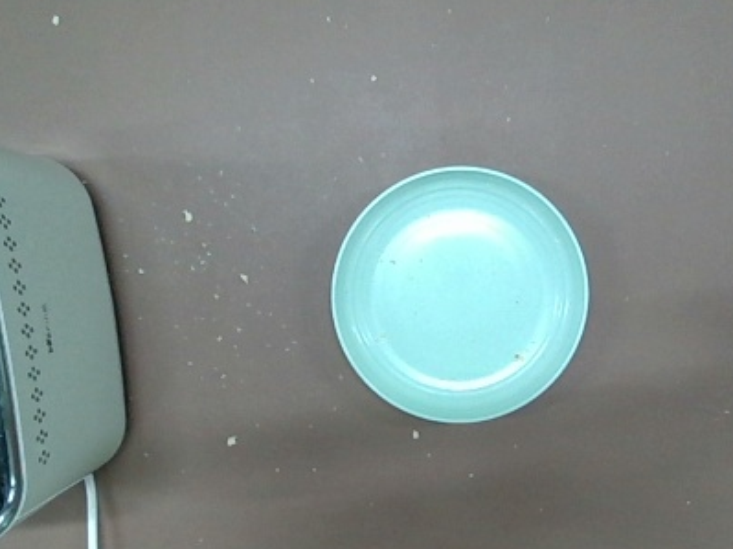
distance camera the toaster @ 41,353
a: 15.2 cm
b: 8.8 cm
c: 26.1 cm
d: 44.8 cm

d: 44.8 cm

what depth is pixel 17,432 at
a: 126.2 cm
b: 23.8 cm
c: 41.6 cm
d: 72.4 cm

c: 41.6 cm

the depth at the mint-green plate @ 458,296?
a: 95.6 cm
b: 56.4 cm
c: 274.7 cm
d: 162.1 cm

b: 56.4 cm

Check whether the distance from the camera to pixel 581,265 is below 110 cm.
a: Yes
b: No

a: Yes

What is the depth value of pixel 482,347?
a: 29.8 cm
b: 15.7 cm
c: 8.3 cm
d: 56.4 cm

d: 56.4 cm

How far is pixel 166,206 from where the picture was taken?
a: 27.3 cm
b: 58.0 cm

b: 58.0 cm

